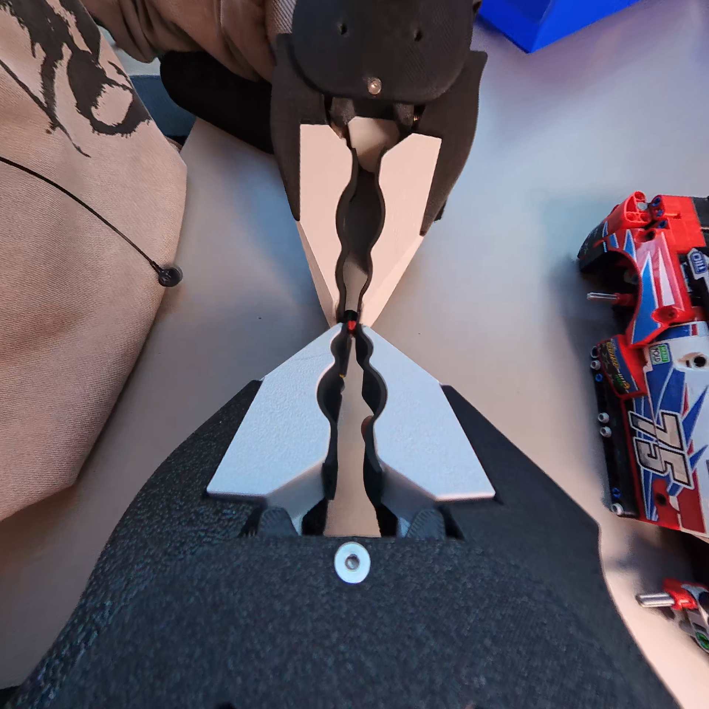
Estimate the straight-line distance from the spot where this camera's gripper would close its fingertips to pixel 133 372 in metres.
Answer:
0.145

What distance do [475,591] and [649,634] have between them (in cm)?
18.8

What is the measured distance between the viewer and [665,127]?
0.823 feet

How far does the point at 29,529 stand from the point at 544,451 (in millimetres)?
286

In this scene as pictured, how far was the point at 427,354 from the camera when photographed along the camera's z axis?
19.0 centimetres

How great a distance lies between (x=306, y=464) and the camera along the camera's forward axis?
0.070m

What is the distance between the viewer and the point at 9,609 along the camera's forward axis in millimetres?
148

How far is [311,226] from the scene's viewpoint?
148 millimetres

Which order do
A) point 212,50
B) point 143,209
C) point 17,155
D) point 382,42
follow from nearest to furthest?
point 382,42 < point 17,155 < point 143,209 < point 212,50

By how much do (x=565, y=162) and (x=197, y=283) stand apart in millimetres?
300

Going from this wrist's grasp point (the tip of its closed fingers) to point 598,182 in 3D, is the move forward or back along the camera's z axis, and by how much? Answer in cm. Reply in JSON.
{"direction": "forward", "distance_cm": 8.0}

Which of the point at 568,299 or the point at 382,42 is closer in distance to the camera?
the point at 382,42

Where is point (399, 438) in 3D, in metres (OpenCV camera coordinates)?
(0.012, 0.022, 0.077)

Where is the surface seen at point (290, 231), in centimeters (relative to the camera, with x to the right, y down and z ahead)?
(-4.7, -9.1, 21.9)

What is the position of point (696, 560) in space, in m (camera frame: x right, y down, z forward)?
(0.173, 0.104, 0.150)

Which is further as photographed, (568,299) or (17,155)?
(568,299)

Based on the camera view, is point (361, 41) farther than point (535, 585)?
Yes

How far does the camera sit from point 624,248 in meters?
0.172

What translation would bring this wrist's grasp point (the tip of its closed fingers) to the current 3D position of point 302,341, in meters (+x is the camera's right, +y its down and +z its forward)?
(-0.033, 0.006, 0.040)

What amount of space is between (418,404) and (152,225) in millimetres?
215

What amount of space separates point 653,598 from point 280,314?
0.240 metres

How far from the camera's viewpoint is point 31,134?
0.147 meters

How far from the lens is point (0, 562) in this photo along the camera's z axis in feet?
0.507

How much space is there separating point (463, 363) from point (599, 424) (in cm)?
8.5

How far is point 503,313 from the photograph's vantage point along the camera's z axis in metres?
0.199

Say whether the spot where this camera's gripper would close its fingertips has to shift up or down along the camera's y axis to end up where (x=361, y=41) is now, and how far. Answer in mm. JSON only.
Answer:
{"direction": "up", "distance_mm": 112}

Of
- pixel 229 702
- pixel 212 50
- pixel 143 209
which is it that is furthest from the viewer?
pixel 212 50
